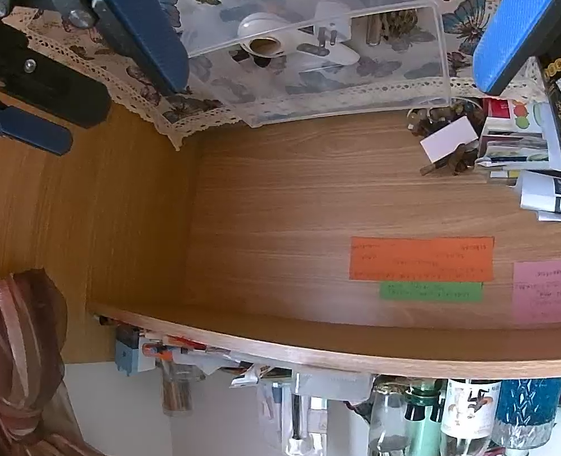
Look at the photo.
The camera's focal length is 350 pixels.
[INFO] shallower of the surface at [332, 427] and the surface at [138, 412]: The surface at [332, 427].
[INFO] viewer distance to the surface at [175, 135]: 22.4 inches.
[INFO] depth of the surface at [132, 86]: 18.9 inches.
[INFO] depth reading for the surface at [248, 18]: 10.8 inches.
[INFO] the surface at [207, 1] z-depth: 11.8 inches.
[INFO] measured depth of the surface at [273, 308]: 21.1 inches.
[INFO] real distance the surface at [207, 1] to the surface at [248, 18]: 2.8 inches.
